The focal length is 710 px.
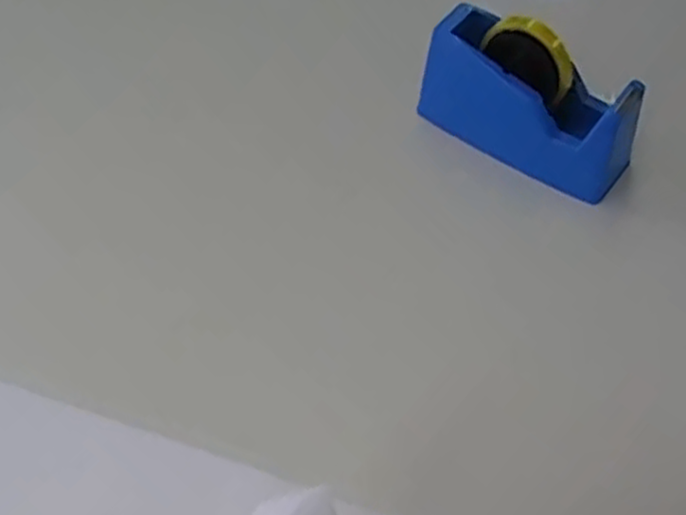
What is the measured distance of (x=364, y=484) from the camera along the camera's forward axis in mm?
875

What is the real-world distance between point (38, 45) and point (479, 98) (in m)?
0.541

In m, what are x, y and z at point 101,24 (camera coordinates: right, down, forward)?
(-0.277, -0.266, 0.905)

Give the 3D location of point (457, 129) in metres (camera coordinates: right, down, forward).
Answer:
(0.116, -0.123, 0.714)

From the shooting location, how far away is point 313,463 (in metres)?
0.868

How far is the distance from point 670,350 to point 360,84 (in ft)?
1.434

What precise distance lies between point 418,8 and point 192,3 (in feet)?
0.873

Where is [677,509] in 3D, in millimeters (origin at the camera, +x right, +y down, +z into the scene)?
(378, 282, 735)

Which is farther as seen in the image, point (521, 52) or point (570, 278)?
point (570, 278)

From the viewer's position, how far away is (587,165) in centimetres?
64.8

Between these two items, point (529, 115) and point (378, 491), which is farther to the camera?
point (378, 491)

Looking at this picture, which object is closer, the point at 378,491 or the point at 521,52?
the point at 521,52

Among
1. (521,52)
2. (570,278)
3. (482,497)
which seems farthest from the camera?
(482,497)

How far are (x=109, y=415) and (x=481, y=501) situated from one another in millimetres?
455

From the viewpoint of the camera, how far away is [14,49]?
35.62 inches

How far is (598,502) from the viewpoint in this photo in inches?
30.64

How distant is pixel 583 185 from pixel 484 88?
12.8cm

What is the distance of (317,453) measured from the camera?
86.8cm

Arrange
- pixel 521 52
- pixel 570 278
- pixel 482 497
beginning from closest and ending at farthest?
1. pixel 521 52
2. pixel 570 278
3. pixel 482 497

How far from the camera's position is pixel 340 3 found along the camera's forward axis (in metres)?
0.873

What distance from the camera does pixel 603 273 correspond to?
70.8 cm

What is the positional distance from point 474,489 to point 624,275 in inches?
12.64

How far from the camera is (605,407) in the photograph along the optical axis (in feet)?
2.496
